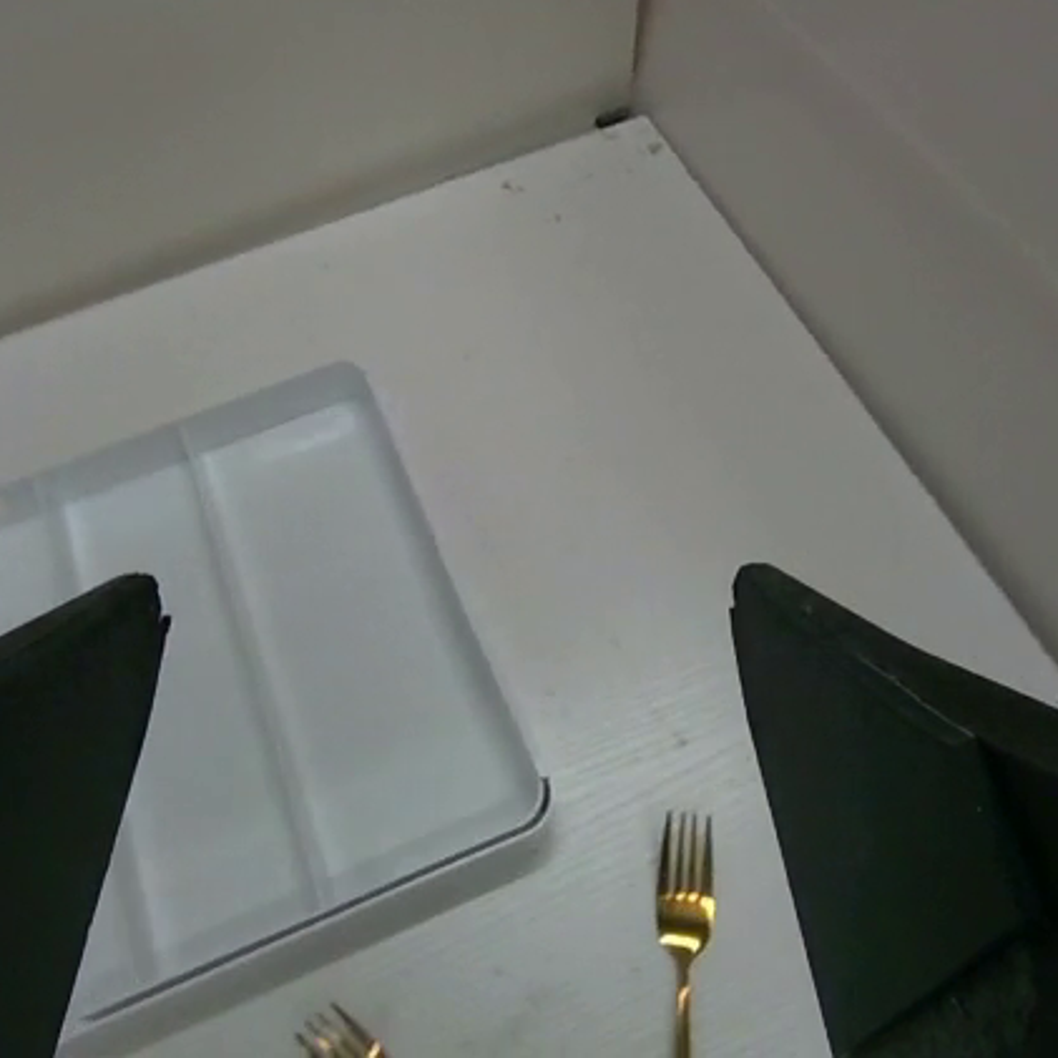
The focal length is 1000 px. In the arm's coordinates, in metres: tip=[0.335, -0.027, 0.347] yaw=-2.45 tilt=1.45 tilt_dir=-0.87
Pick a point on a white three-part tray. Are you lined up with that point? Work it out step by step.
White three-part tray: pixel (338, 762)
Spot straight below the gripper: (548, 917)
Error right in the image ≈ -0.093 m
Error up in the image ≈ 0.067 m
Image right, in the arm's axes = (cos(yaw), sin(yaw)) = (cos(-2.45), sin(-2.45)) = (-0.770, -0.638)
Image up, in the arm's axes = (-sin(yaw), cos(yaw)) = (0.638, -0.770)
Move = error right × image right + error up × image up = -0.093 × (-0.770, -0.638) + 0.067 × (0.638, -0.770) = (0.114, 0.008) m
New position = tip + move = (0.335, -0.027) + (0.114, 0.008) = (0.449, -0.019) m
Distance to move = √(0.114² + 0.008²) = 0.114 m
Lined up (within 0.02 m)? 0.114 ≥ 0.02, so no
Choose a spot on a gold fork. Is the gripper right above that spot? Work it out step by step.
Gold fork: pixel (684, 900)
Spot straight below the gripper: (548, 917)
Error right in the image ≈ 0.058 m
Error up in the image ≈ 0.005 m
Image right, in the arm's axes = (cos(yaw), sin(yaw)) = (cos(-2.45), sin(-2.45)) = (-0.770, -0.638)
Image up, in the arm's axes = (-sin(yaw), cos(yaw)) = (0.638, -0.770)
Move = error right × image right + error up × image up = 0.058 × (-0.770, -0.638) + 0.005 × (0.638, -0.770) = (-0.041, -0.041) m
New position = tip + move = (0.335, -0.027) + (-0.041, -0.041) = (0.294, -0.068) m
Distance to move = √((-0.041)² + (-0.041)²) = 0.058 m
Lined up (within 0.02 m)? 0.058 ≥ 0.02, so no
